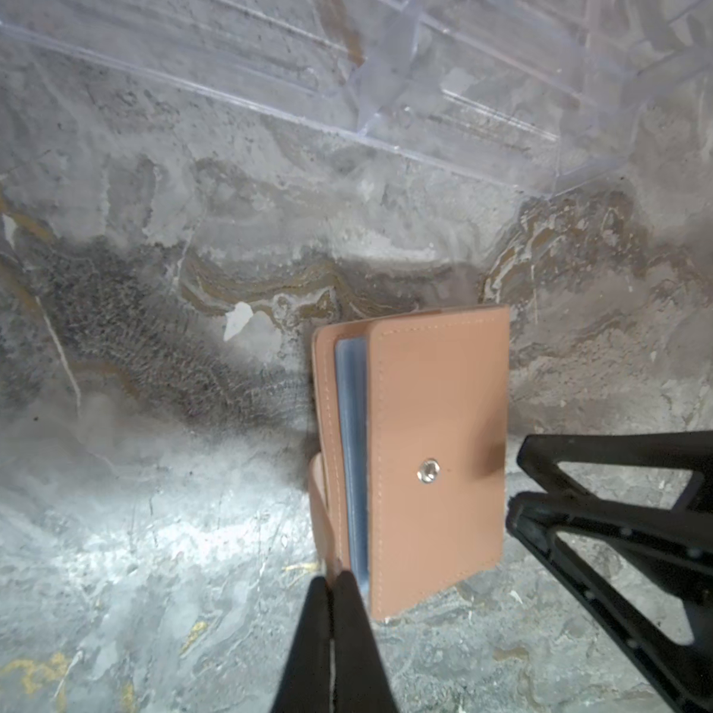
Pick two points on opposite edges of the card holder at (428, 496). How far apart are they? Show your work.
Physical span ≈ 10.3 cm
Opposite edges: (403, 610), (411, 314)
Span in pixels = sqrt((411 - 403)^2 + (610 - 314)^2) = 296 px
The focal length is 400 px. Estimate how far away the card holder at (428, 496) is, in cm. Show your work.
Depth = focal length * physical span / span in pixels = 400 * 10.3 / 296 = 13.9 cm
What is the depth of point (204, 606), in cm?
14.1
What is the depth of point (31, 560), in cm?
11.7
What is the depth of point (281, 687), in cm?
6.3
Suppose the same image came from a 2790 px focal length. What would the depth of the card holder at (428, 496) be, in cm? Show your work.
Depth = focal length * physical span / span in pixels = 2790 * 10.3 / 296 = 97.1 cm
